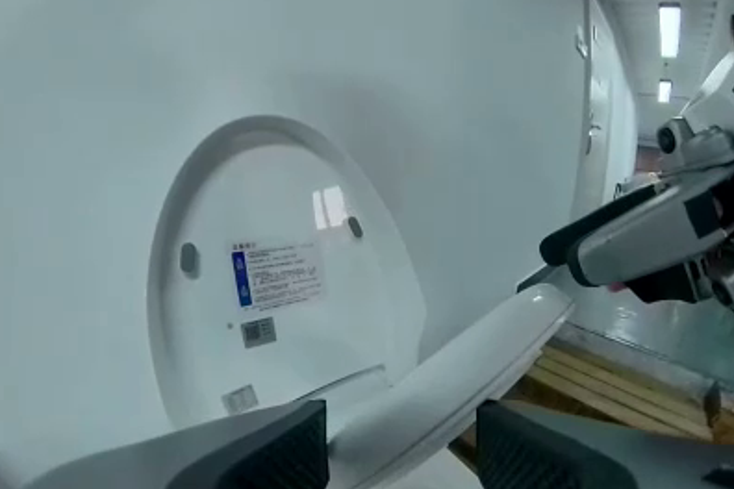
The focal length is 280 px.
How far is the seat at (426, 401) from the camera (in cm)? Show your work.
Actual span ≈ 2.3 cm
Edges: (406, 375), (454, 437)
Apparent span = √((454 - 406)² + (437 - 375)²) = 78 px
Distance = focal length × actual span / apparent span = 280 × 2.3 / 78 = 8.3 cm
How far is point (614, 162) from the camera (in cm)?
254.6
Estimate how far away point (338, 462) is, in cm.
6.8
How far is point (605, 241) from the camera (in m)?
0.11
